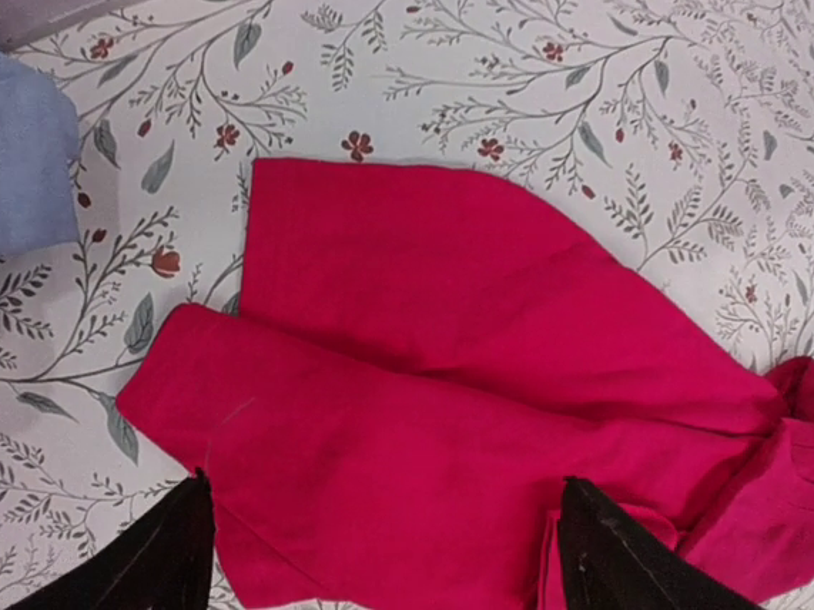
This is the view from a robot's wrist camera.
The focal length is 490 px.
Test item: indicate whether the red cloth at <438, 352> is located left or right of the gripper. right
Say the depth of the red cloth at <438, 352>. around 231 mm
